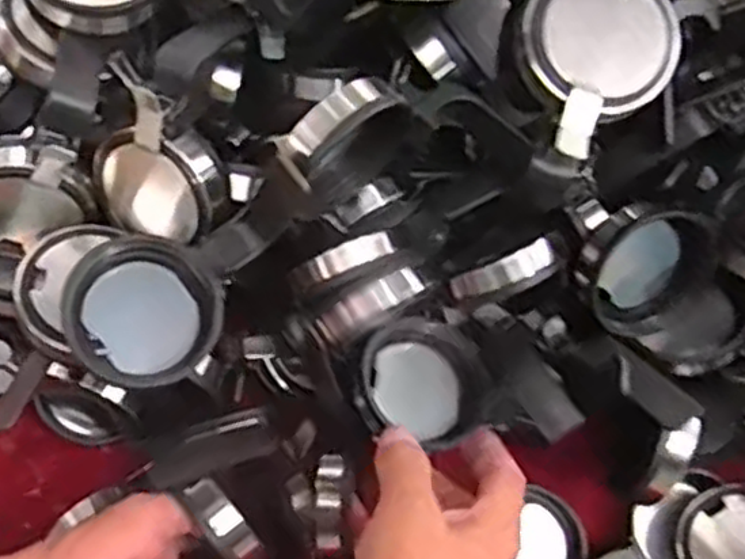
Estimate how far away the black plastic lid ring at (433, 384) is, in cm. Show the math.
Edge pixels: (426, 319), (427, 451)
Physical span ≈ 7.1 cm
Span in the image = √((427 − 426)² + (451 − 319)²) = 132 px
Focal length ≈ 870 px
Depth = focal length × physical span ÷ span in the image = 870 × 7.1 ÷ 132 = 46.8 cm
